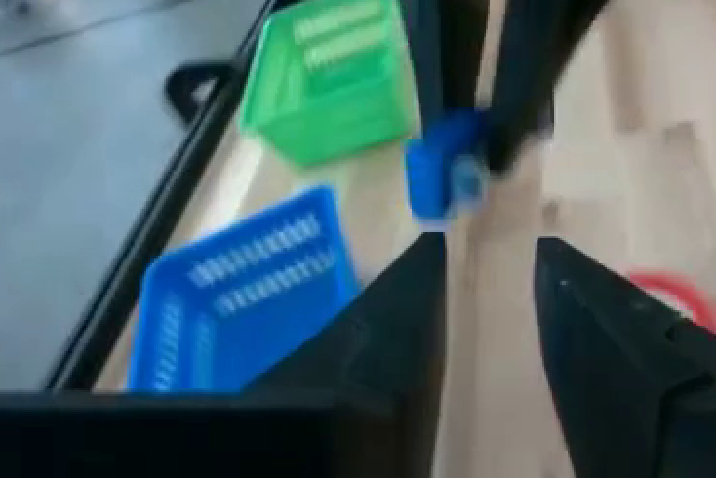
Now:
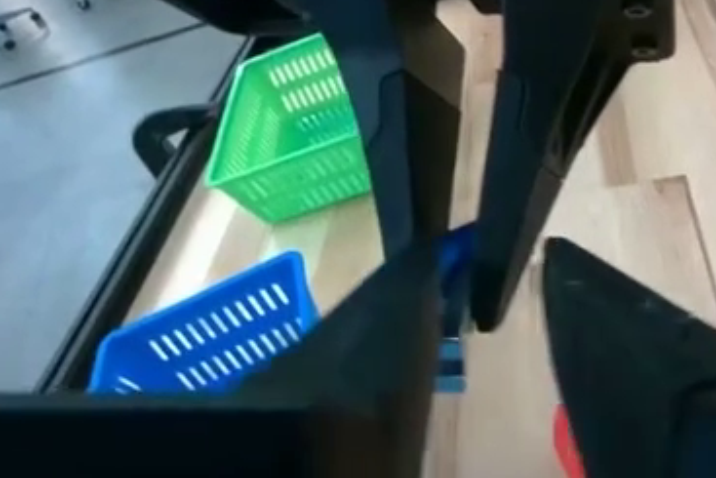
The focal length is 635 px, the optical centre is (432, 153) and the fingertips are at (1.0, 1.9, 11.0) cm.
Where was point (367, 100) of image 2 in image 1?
[410, 3]
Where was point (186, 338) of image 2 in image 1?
[228, 262]
